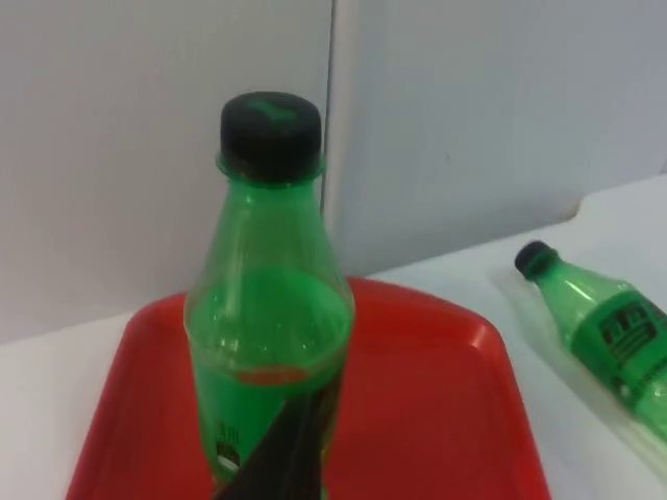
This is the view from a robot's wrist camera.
Operator: Could you check which is nearer to the camera, the spot at pixel column 609, row 318 or the spot at pixel column 23, row 136?
Robot: The spot at pixel column 23, row 136.
Operator: which one is more distant the spot at pixel column 220, row 328 or the spot at pixel column 116, row 339
Robot: The spot at pixel column 116, row 339.
Operator: What's the length of the vector from the spot at pixel column 220, row 328 to the spot at pixel column 176, row 463? Use m.
Robot: 0.180 m.
